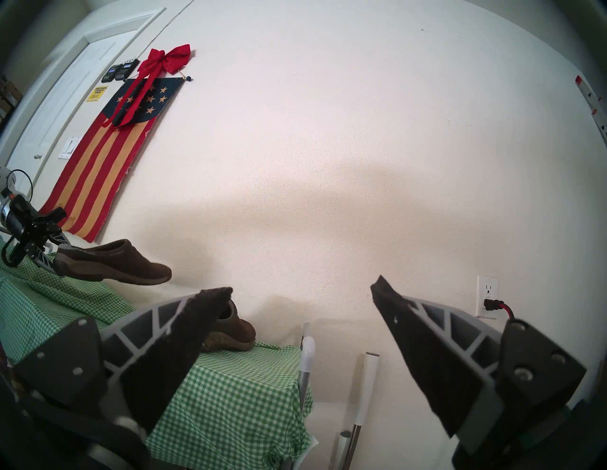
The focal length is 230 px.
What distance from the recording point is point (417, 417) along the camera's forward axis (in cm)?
46.2

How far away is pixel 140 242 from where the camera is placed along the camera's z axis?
631 millimetres

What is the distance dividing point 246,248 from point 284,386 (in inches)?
16.40

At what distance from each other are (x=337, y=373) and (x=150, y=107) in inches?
42.70

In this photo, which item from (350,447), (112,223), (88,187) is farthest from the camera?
(88,187)

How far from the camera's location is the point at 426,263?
1.905 ft

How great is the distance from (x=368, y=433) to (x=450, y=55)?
1.39 meters

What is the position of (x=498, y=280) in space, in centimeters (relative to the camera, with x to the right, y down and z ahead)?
(54.3, 13.7, 55.5)

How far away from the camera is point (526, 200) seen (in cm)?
62.3

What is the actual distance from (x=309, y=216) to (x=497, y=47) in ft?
4.58

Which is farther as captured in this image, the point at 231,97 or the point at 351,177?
the point at 231,97

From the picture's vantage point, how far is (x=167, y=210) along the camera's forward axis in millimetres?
659

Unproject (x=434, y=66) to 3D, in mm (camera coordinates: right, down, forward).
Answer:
(548, -668, 814)

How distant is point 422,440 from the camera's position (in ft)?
1.45

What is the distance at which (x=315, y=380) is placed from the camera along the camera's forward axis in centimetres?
50.5

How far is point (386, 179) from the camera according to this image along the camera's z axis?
0.66 m

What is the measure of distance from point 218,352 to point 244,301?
0.22 metres

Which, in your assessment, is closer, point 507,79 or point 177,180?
point 177,180

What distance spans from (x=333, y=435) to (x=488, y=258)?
0.60m

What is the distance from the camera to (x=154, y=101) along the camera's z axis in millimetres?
808

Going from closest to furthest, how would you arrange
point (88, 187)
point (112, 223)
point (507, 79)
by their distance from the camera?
1. point (112, 223)
2. point (88, 187)
3. point (507, 79)

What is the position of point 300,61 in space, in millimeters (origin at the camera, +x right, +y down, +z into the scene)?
(2, -660, 836)
